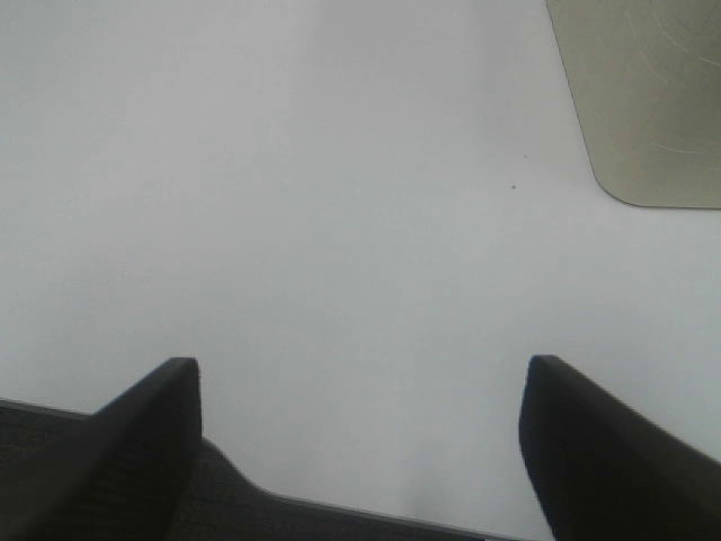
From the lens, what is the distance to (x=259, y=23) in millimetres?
519

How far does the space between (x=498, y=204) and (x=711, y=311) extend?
0.489 feet

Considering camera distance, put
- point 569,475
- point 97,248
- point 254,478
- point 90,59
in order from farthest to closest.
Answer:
point 90,59 > point 97,248 > point 254,478 > point 569,475

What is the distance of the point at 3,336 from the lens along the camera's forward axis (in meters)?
0.348

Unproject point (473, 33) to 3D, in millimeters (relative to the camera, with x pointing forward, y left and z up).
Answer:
(515, -102, 198)

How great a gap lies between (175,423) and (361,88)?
1.337 feet

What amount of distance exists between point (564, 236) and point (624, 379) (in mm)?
104

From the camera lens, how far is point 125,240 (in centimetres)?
38.7

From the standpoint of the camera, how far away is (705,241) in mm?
389

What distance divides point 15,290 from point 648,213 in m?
0.430

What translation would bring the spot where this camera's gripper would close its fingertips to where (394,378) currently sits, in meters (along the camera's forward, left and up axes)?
(0.213, -0.020, -0.044)

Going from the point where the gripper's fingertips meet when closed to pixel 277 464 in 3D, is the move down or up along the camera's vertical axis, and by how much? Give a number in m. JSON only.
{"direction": "down", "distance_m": 0.084}

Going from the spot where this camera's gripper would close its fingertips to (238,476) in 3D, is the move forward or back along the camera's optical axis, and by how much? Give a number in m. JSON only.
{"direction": "forward", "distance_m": 0.182}

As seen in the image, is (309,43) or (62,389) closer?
(62,389)

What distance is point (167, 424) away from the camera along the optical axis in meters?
0.100

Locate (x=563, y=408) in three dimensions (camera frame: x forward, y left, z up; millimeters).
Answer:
(100, -36, -28)

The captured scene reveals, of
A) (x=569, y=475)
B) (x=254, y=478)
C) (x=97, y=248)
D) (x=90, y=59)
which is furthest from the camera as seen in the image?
(x=90, y=59)

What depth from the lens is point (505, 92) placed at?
471 mm

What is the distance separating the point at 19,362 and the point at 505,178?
1.123 ft

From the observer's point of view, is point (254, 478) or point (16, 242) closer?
point (254, 478)

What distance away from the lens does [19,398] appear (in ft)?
1.079

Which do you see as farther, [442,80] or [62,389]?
[442,80]

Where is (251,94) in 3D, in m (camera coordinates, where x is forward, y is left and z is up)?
(0.468, 0.090, 0.130)

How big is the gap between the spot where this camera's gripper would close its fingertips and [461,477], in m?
0.211

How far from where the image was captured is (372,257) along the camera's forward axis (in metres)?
0.380

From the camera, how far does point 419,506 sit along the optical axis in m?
0.295
